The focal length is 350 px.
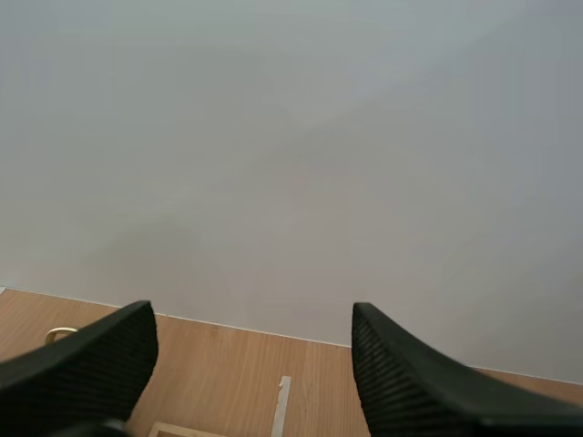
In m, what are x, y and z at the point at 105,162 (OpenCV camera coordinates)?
(-0.189, -0.060, 0.352)

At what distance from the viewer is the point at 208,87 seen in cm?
28.7

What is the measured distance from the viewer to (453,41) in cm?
24.1

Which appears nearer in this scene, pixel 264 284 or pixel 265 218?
pixel 265 218

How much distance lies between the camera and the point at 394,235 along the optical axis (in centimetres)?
35.6

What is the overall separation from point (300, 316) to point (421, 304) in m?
0.154

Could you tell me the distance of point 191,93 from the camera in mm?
292

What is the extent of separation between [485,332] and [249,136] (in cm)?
36.9

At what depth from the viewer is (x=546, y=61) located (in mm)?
240

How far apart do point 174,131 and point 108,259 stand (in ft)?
0.753

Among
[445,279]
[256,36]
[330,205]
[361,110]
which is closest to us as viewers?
[256,36]

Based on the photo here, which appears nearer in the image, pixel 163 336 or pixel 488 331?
pixel 488 331

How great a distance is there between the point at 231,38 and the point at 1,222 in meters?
0.392

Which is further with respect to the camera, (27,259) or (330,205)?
(27,259)

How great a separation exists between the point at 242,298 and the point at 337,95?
29.0cm

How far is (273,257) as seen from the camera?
40.3cm

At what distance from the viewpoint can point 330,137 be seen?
29.9 cm

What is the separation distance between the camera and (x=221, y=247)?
404 mm

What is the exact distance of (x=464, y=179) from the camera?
0.305 metres

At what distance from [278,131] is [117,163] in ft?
0.558

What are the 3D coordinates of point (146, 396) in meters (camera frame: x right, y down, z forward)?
(-0.178, 0.211, 0.422)

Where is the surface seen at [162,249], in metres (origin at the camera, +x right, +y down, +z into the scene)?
(-0.158, 0.033, 0.424)

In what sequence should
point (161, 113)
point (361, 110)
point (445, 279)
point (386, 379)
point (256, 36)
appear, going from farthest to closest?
point (445, 279)
point (161, 113)
point (361, 110)
point (256, 36)
point (386, 379)
